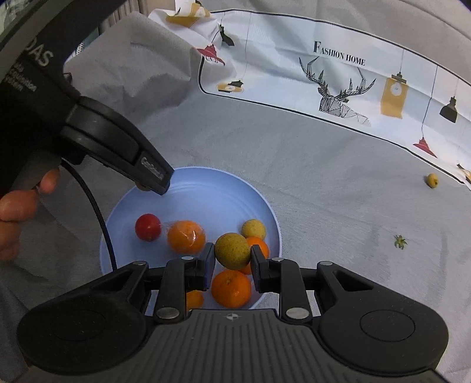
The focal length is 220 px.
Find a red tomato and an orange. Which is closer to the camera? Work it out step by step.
Red tomato: pixel (148, 227), depth ≈ 22.9 cm
Orange: pixel (231, 289), depth ≈ 18.7 cm
Depths: 18.7 < 22.9
Closer: orange
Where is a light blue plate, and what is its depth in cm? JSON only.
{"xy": [206, 188], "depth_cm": 27.9}
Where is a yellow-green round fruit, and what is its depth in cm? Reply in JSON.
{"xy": [232, 250], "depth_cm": 13.0}
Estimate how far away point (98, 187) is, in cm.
27.3
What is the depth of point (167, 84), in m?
0.34
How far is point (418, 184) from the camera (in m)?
0.29
